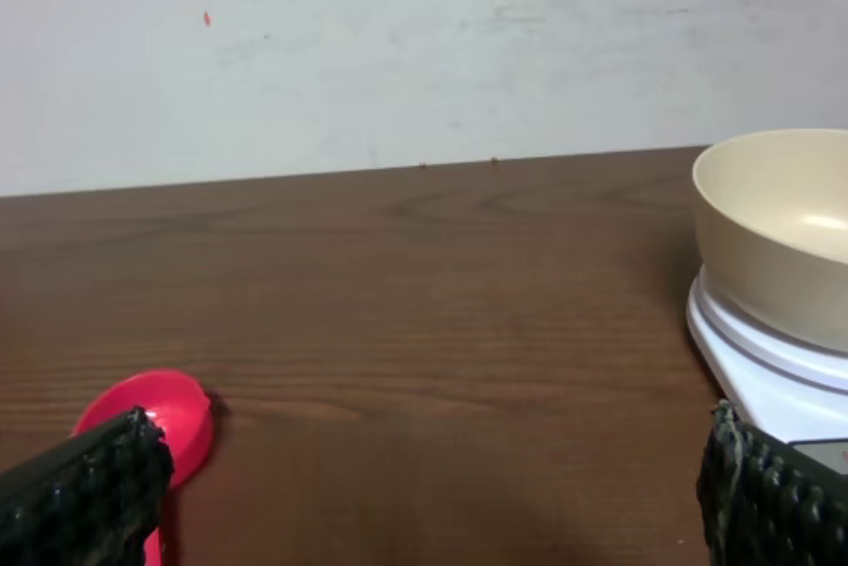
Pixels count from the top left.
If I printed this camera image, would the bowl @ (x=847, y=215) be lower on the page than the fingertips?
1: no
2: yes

1

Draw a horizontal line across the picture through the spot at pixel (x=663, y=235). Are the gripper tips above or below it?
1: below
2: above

1

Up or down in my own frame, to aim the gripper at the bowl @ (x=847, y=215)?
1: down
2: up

1

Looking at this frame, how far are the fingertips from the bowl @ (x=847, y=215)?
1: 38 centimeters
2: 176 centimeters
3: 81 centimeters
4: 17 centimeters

1

